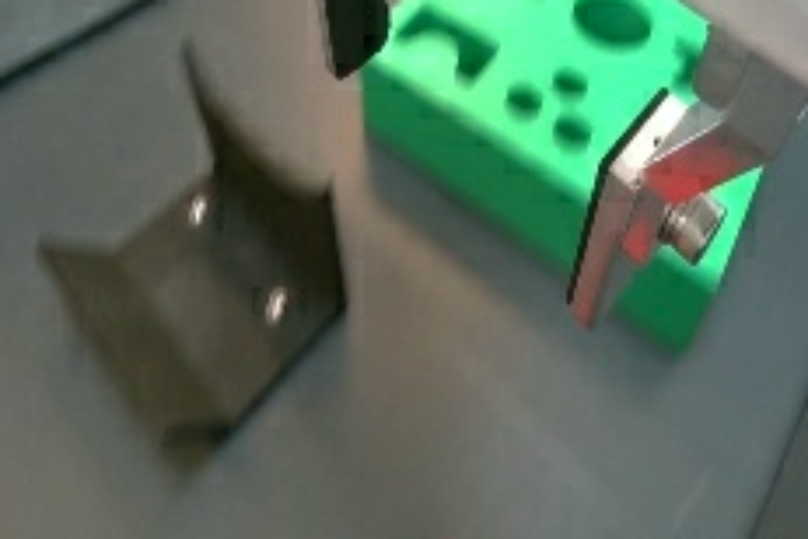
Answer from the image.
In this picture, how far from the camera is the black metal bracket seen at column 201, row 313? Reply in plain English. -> The black metal bracket seen at column 201, row 313 sits 29.6cm from the camera.
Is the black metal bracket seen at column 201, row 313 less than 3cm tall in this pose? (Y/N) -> N
